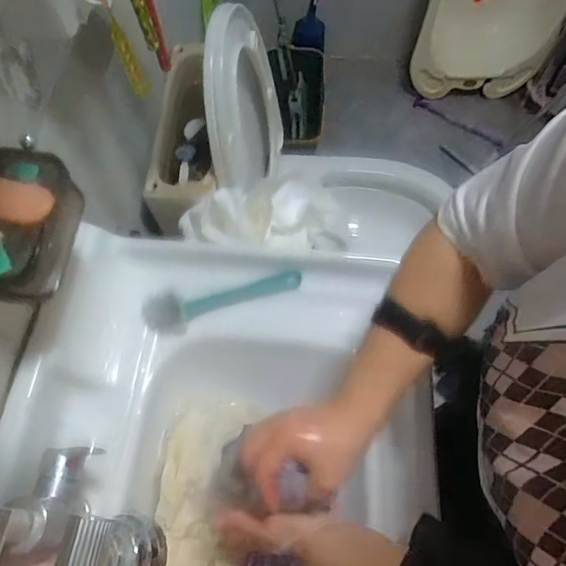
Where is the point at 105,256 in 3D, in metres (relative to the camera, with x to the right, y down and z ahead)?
(-0.235, -0.035, 0.583)

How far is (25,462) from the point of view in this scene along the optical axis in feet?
1.549

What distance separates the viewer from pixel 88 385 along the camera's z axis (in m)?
0.547

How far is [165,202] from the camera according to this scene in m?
0.780

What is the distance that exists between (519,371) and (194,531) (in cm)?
43.8

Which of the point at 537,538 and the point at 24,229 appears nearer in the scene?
the point at 537,538

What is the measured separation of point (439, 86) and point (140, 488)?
70.47 inches

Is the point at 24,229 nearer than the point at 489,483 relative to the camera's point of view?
No

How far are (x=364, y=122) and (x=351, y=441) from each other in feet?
5.140

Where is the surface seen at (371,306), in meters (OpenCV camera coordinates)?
(0.122, 0.033, 0.604)

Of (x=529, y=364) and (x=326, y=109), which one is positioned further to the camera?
(x=326, y=109)

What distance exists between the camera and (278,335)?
2.000 feet

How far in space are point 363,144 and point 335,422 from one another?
5.069 ft

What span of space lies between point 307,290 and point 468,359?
22.3 centimetres

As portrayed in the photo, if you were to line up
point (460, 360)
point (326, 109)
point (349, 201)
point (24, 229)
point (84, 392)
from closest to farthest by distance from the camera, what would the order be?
point (24, 229), point (460, 360), point (84, 392), point (349, 201), point (326, 109)

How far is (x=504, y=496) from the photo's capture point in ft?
0.999

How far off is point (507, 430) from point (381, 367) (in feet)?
0.379

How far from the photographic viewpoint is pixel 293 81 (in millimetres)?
1741

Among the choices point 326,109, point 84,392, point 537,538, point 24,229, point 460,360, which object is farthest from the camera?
point 326,109

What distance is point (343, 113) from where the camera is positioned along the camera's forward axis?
1.705 m

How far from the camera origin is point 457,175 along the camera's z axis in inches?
66.68

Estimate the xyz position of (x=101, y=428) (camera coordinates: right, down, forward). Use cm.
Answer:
(-22.3, 17.9, 54.0)

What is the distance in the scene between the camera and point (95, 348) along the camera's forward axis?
56.5 centimetres
